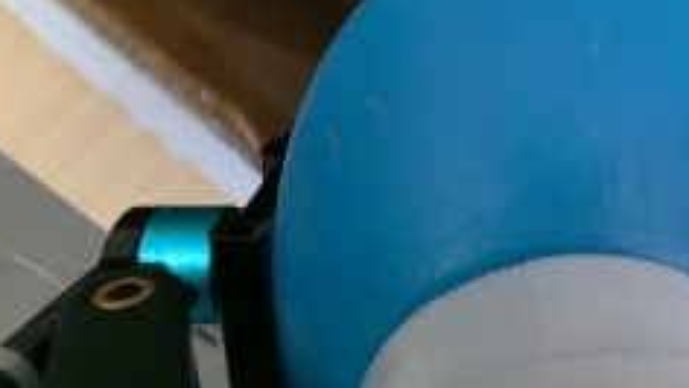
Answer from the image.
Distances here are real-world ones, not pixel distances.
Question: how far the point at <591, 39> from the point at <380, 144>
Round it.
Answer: 1 in or so.

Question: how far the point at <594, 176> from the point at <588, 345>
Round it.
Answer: 1 in or so.

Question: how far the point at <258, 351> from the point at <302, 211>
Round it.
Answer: 1 in or so.

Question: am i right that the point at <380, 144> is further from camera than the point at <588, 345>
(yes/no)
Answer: Yes

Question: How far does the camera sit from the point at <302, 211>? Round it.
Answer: Looks like 3 in.

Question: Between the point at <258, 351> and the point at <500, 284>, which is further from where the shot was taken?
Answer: The point at <258, 351>, I'd say.

